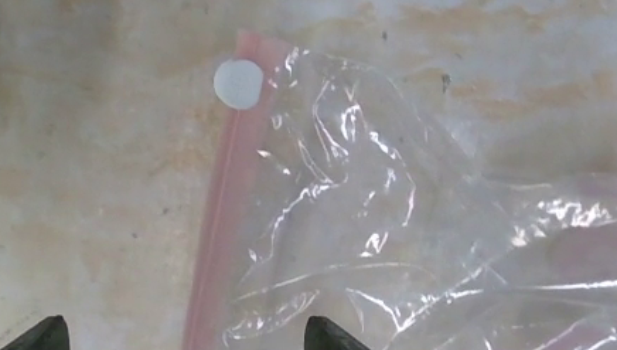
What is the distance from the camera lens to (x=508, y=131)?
0.853 ft

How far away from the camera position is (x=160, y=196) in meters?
0.261

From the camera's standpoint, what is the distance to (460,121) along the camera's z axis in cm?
25.9

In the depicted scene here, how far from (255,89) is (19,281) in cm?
14.0

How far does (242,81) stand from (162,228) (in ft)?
0.236

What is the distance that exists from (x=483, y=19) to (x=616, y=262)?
111 millimetres

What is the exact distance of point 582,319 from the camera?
27.0 cm

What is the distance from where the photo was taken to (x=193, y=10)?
0.828 feet

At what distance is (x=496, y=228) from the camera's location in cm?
26.5

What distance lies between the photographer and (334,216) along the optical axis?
0.263 metres

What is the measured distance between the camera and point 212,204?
262 millimetres

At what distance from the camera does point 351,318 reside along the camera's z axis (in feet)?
0.880

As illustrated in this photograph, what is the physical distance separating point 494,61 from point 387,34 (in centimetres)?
4.2

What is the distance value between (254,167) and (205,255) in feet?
0.144

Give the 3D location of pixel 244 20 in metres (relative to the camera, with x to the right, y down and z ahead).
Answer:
(-0.027, -0.062, 0.253)

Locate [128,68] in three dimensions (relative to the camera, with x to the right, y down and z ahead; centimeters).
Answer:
(-7.6, -4.5, 25.5)

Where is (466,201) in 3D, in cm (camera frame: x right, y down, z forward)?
(6.3, 1.2, 26.3)

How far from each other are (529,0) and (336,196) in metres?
0.102
